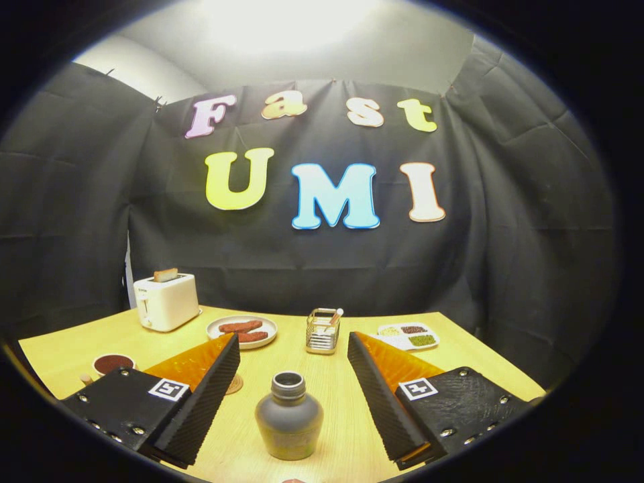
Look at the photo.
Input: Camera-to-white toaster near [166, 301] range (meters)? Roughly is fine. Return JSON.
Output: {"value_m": 0.49}
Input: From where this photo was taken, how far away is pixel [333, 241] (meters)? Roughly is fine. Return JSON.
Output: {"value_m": 0.81}
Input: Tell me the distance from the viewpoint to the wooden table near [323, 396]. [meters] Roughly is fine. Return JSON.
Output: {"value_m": 0.27}
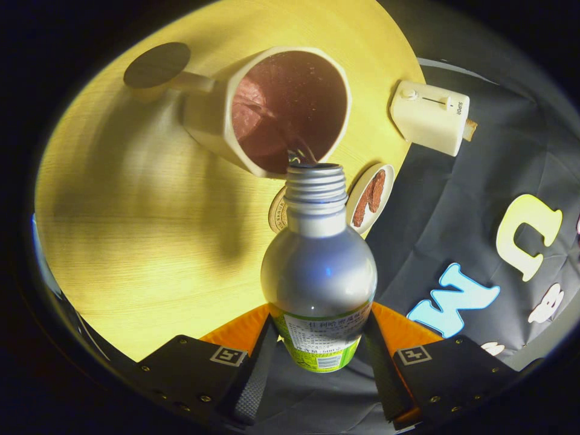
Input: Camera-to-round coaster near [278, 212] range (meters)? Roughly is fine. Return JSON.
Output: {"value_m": 0.26}
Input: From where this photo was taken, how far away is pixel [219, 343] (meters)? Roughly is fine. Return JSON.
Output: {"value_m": 0.08}
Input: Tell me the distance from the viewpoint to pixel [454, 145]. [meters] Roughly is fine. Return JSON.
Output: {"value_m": 0.30}
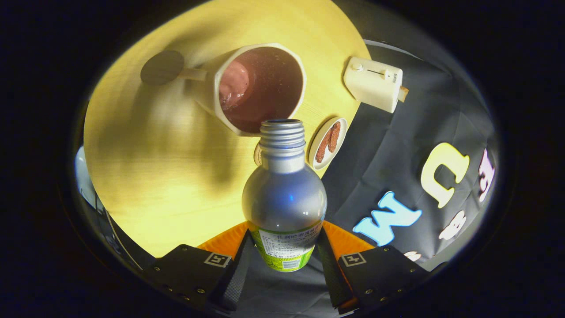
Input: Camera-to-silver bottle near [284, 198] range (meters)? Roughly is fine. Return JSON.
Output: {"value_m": 0.08}
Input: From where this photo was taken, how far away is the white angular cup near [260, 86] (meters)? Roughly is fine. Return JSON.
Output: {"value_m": 0.15}
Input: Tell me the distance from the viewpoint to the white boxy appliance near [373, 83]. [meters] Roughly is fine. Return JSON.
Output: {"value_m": 0.28}
